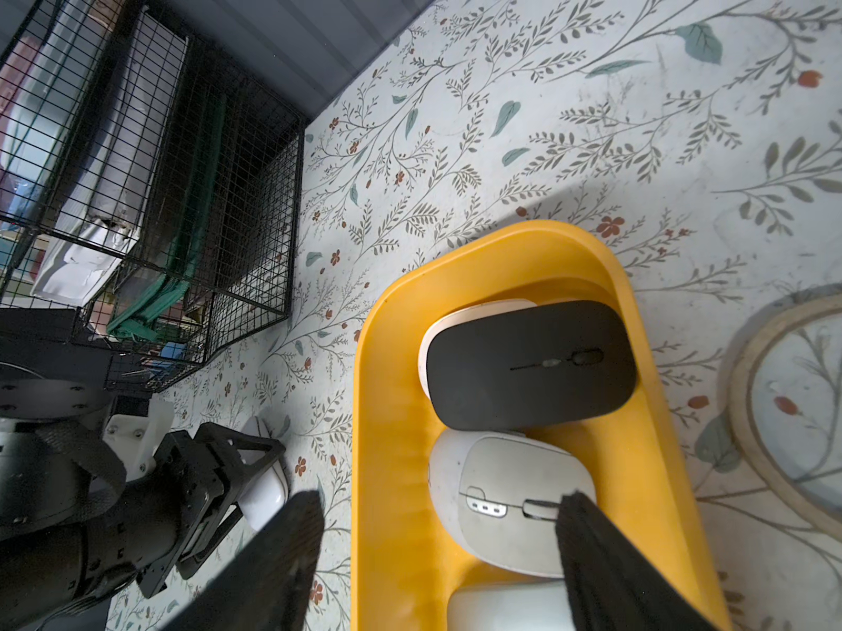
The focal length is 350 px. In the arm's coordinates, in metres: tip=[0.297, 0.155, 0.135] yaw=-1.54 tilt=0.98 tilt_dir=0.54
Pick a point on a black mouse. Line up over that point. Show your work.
Black mouse: pixel (527, 366)
Spot straight below the gripper: (584, 479)
Offset right in the picture ≈ -0.009 m
Offset up in the picture ≈ 0.051 m
Picture right, in the arm's axes = (cos(yaw), sin(yaw)) = (cos(-1.54), sin(-1.54)) = (0.031, -1.000)
Picture up, in the arm's axes = (-sin(yaw), cos(yaw)) = (1.000, 0.031)
Move = offset right × picture right + offset up × picture up = -0.009 × (0.031, -1.000) + 0.051 × (1.000, 0.031) = (0.051, 0.011) m
Goal = tip + move = (0.297, 0.155) + (0.051, 0.011) = (0.348, 0.166) m
Distance to move = √(0.051² + 0.011²) = 0.052 m
Lined up already (within 0.02 m)? 0.052 ≥ 0.02, so no
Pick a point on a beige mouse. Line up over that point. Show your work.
Beige mouse: pixel (511, 502)
Spot straight below the gripper: (584, 479)
Offset right in the picture ≈ -0.025 m
Offset up in the picture ≈ -0.009 m
Picture right, in the arm's axes = (cos(yaw), sin(yaw)) = (cos(-1.54), sin(-1.54)) = (0.031, -1.000)
Picture up, in the arm's axes = (-sin(yaw), cos(yaw)) = (1.000, 0.031)
Move = offset right × picture right + offset up × picture up = -0.025 × (0.031, -1.000) + (-0.009) × (1.000, 0.031) = (-0.010, 0.025) m
Goal = tip + move = (0.297, 0.155) + (-0.010, 0.025) = (0.287, 0.180) m
Distance to move = √((-0.010)² + 0.025²) = 0.027 m
Lined up already (within 0.02 m)? 0.027 ≥ 0.02, so no
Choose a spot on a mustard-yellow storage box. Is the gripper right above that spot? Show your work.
Mustard-yellow storage box: pixel (390, 437)
Spot straight below the gripper: (584, 479)
Offset right in the picture ≈ -0.108 m
Offset up in the picture ≈ 0.019 m
Picture right, in the arm's axes = (cos(yaw), sin(yaw)) = (cos(-1.54), sin(-1.54)) = (0.031, -1.000)
Picture up, in the arm's axes = (-sin(yaw), cos(yaw)) = (1.000, 0.031)
Move = offset right × picture right + offset up × picture up = -0.108 × (0.031, -1.000) + 0.019 × (1.000, 0.031) = (0.016, 0.109) m
Goal = tip + move = (0.297, 0.155) + (0.016, 0.109) = (0.313, 0.264) m
Distance to move = √(0.016² + 0.109²) = 0.110 m
Lined up (within 0.02 m)? 0.110 ≥ 0.02, so no
